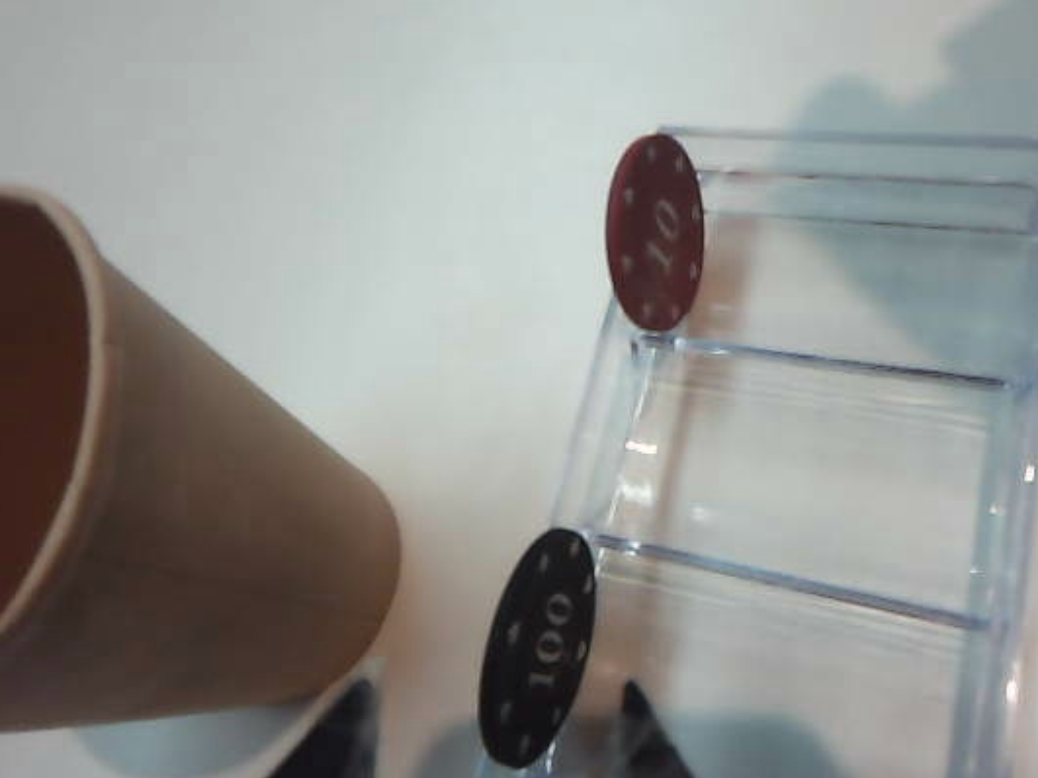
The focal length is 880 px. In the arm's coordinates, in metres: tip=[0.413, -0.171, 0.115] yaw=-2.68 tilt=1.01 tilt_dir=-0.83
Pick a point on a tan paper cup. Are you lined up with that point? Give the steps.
Tan paper cup: at (161, 550)
Going straight down, the gripper lands at: (687, 749)
Error right in the image: about -0.045 m
Error up in the image: about 0.020 m
Image right, in the arm's axes = (cos(yaw), sin(yaw)) = (cos(-2.68), sin(-2.68)) = (-0.895, -0.445)
Image up, in the arm's axes = (-sin(yaw), cos(yaw)) = (0.445, -0.895)
Move = error right * image right + error up * image up = -0.045 * (-0.895, -0.445) + 0.020 * (0.445, -0.895) = (0.049, 0.002) m
Goal = tip + move = (0.413, -0.171) + (0.049, 0.002) = (0.462, -0.169) m
Distance to move = sqrt(0.049^2 + 0.002^2) = 0.049 m
Lined up (within 0.02 m)? 0.049 >= 0.02, so no
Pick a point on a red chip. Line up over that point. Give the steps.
Red chip: at (655, 194)
Going straight down, the gripper lands at: (687, 749)
Error right in the image: about 0.006 m, after correcting for the viewing angle (in raw pixels, the point is left of the landing spot)
Error up in the image: about 0.097 m
Image right, in the arm's axes = (cos(yaw), sin(yaw)) = (cos(-2.68), sin(-2.68)) = (-0.895, -0.445)
Image up, in the arm's axes = (-sin(yaw), cos(yaw)) = (0.445, -0.895)
Move = error right * image right + error up * image up = 0.006 * (-0.895, -0.445) + 0.097 * (0.445, -0.895) = (0.038, -0.089) m
Goal = tip + move = (0.413, -0.171) + (0.038, -0.089) = (0.451, -0.260) m
Distance to move = sqrt(0.038^2 + (-0.089)^2) = 0.097 m
Already lined up (within 0.02 m)? 0.097 >= 0.02, so no
